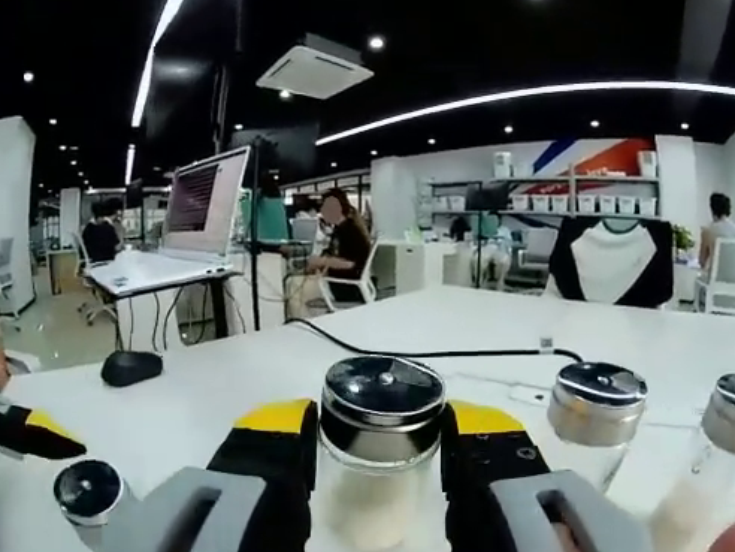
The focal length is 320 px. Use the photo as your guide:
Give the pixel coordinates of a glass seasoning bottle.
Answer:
[381,479]

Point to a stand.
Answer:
(254, 240)

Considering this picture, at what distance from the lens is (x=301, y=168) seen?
1.74 m

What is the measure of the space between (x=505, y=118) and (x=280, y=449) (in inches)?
212.22

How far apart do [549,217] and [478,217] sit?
1526mm

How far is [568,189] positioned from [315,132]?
3910 mm

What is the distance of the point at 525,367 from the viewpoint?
39.8 centimetres

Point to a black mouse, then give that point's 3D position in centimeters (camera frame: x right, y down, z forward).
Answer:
[129,368], at (-31.6, 12.6, 31.7)

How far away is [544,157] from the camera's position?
4294 mm

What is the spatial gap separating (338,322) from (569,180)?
4.57 meters

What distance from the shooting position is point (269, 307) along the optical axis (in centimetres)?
216.8

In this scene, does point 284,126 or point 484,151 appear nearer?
point 284,126

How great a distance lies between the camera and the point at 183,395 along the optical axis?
1.033 feet

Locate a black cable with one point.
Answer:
(460, 353)

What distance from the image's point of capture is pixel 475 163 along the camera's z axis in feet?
16.16

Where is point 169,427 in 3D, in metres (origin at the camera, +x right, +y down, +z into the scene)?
(-0.204, 0.157, 0.250)

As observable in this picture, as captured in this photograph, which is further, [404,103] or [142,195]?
[404,103]

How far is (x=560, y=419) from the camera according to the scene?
118 millimetres

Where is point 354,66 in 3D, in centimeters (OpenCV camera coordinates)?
(-13.9, -197.8, 252.0)

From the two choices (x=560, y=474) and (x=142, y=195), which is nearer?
(x=560, y=474)

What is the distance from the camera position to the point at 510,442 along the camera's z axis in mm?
69
